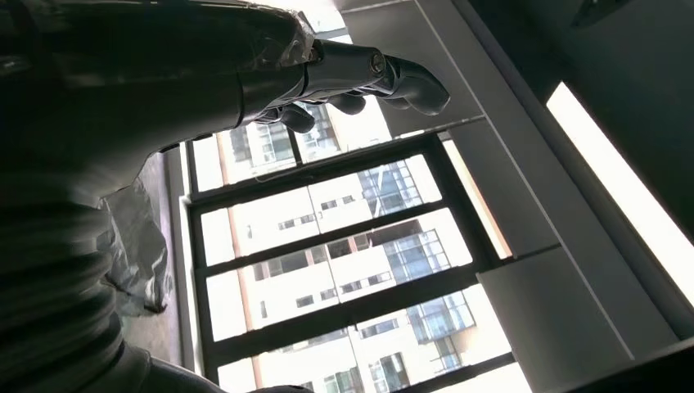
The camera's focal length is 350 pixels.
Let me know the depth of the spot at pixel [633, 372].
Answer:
0.297 m
